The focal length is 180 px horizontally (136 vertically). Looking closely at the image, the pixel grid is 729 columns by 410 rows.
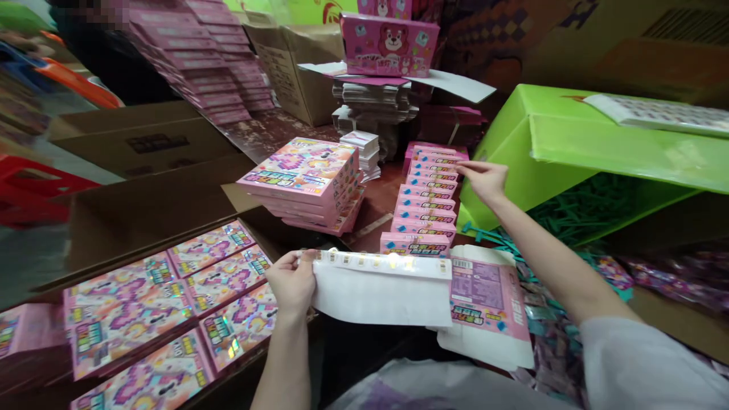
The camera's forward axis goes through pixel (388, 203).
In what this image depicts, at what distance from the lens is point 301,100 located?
2.723ft

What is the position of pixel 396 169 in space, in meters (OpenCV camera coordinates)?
(0.033, -0.188, 0.751)

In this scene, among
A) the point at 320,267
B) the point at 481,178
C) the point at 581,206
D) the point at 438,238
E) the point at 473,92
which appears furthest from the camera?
the point at 581,206

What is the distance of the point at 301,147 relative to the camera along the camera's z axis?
343 millimetres

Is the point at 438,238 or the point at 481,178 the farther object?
the point at 438,238

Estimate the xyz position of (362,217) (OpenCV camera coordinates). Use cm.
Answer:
(-8.3, 5.7, 57.3)

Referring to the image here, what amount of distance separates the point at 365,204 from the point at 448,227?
30.7cm

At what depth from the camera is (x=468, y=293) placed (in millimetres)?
412

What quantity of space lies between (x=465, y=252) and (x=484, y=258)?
49 millimetres

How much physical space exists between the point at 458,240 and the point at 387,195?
302 millimetres

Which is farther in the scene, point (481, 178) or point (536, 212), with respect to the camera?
point (536, 212)

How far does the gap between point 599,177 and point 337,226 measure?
2.407ft

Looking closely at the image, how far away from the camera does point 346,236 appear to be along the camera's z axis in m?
0.520

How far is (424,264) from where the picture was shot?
0.256 m

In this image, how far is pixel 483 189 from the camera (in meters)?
0.319

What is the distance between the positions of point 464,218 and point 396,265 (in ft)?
1.297

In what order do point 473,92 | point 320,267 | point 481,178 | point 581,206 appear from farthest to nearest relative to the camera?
point 581,206 → point 473,92 → point 481,178 → point 320,267

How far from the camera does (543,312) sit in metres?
0.407

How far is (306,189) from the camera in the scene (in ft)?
0.883

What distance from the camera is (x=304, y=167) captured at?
30.1 cm

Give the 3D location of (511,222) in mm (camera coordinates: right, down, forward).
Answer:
(205, 42, 303)

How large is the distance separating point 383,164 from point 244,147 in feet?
2.034
